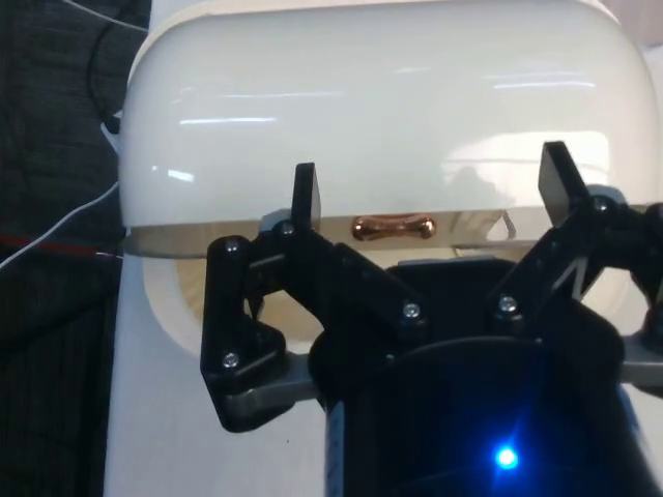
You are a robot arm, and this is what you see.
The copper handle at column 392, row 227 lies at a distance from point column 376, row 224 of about 0.8 centimetres.
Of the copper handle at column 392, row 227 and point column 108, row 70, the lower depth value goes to the copper handle at column 392, row 227.
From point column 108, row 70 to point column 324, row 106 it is 120.9 centimetres.
